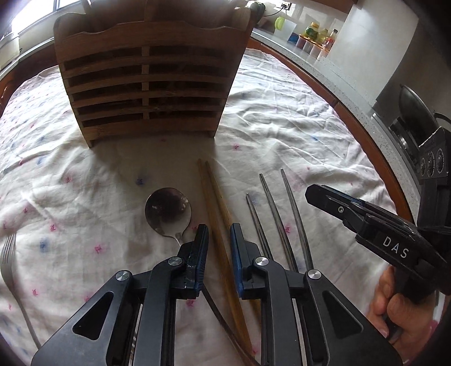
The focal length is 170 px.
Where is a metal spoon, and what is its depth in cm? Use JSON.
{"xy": [168, 211], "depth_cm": 11.8}
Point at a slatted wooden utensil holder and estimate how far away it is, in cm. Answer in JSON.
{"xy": [146, 76], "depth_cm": 10.5}
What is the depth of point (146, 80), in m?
0.108
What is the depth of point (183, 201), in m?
0.125
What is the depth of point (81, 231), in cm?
10.2
